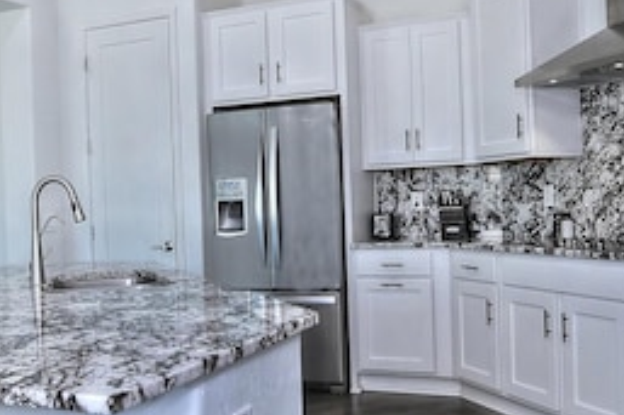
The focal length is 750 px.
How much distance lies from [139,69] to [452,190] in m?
2.21

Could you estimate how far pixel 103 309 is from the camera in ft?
6.23

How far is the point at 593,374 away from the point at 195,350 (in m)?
2.56

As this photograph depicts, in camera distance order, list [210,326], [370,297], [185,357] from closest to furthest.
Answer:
[185,357], [210,326], [370,297]

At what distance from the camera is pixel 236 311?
173cm

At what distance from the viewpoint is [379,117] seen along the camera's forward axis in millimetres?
4744

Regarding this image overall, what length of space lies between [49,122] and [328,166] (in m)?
2.00

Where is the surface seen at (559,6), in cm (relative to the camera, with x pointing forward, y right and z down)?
(402, 131, -107)

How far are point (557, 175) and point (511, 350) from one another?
3.52ft

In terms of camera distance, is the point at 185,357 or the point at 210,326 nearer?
the point at 185,357

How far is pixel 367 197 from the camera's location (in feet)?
16.1

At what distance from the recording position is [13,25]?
16.5ft

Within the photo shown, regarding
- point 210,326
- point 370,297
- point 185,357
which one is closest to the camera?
point 185,357

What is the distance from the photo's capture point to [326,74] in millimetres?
4597

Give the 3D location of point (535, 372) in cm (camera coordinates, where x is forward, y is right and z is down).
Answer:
(372, 108, 80)

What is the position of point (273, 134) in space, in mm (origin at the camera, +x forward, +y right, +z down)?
(4601, -243, -448)

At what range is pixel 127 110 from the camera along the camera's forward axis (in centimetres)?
503

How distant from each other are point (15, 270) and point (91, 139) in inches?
80.0

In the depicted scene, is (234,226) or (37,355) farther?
(234,226)

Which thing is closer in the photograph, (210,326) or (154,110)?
(210,326)

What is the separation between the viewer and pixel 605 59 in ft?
10.7

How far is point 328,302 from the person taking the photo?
179 inches

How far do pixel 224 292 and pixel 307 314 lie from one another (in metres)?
0.53
